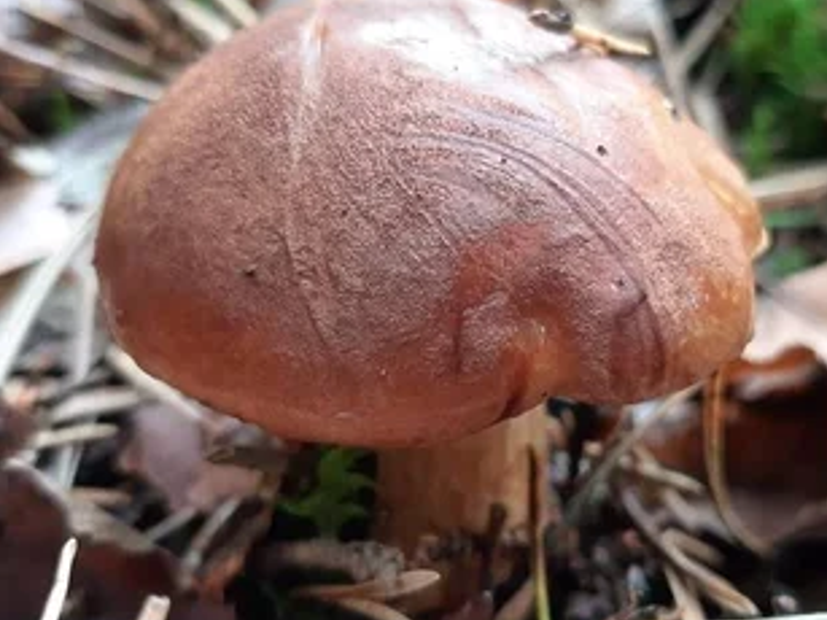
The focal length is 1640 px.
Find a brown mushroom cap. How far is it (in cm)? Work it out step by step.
Location: (421, 225)
Endpoints: (103, 219), (761, 235)
Size in the image = √((761 - 103)² + (235 - 219)²) = 658 px
Real size ≈ 5.3 cm
Depth = focal length · real size / size in the image = 1640 · 5.3 / 658 = 13.2 cm
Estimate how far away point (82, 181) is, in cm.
19.2
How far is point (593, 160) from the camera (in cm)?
13.2
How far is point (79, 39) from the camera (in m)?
0.207
